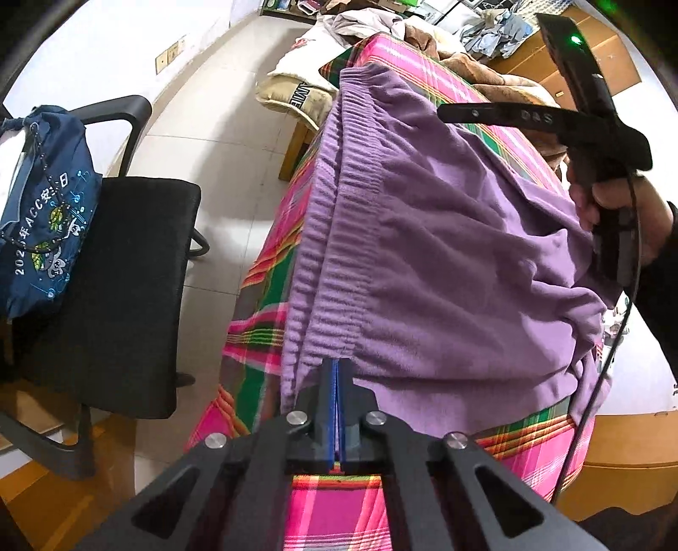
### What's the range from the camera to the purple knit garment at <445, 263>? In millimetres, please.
151

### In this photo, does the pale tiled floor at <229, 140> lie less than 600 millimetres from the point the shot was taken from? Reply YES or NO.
NO

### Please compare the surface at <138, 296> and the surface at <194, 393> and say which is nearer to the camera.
surface at <138, 296>

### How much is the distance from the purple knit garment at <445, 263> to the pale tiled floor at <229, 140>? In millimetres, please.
1041

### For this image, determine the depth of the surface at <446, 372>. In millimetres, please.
145

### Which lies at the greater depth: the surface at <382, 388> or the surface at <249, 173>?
surface at <249, 173>

